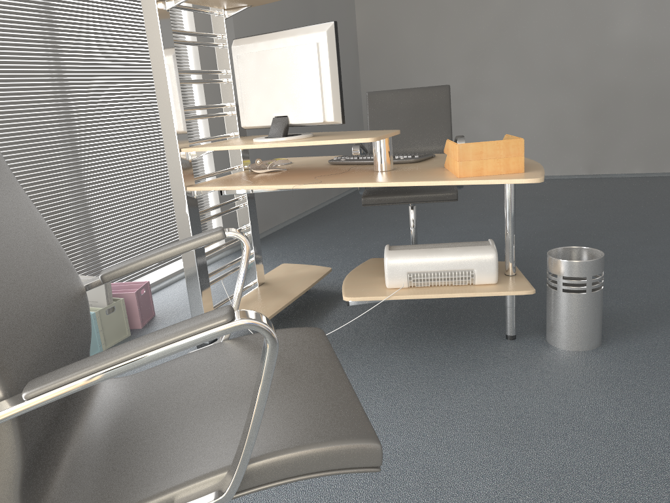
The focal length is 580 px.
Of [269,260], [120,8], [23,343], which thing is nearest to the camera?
[23,343]

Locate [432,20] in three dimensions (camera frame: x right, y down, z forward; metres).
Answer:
(1.04, -2.46, 6.18)

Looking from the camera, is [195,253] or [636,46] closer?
[195,253]

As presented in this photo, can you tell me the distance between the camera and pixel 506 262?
2339 millimetres

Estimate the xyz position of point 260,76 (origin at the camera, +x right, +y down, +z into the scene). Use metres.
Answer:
(-0.30, -0.71, 2.35)

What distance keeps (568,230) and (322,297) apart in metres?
1.95

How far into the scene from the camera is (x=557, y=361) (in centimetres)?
220

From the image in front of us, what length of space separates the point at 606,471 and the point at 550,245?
232 centimetres

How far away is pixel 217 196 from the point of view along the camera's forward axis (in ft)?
13.5

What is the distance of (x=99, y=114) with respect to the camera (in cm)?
317

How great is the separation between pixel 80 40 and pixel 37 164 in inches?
28.4

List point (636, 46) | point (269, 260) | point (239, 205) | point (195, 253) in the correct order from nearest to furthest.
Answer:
point (195, 253) → point (239, 205) → point (269, 260) → point (636, 46)

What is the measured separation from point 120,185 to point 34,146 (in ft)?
1.92

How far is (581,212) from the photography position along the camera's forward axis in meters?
4.53

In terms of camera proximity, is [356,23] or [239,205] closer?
[239,205]

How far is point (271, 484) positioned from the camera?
33.6 inches

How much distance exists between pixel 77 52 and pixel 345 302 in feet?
6.26

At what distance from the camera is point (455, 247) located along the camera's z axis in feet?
7.40

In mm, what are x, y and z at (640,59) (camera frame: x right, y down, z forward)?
(2923, -1839, 5557)

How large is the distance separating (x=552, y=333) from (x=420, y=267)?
23.9 inches

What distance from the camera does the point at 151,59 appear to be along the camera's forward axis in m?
2.29

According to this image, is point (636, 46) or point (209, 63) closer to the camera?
point (209, 63)

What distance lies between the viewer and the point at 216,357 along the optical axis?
1.21m
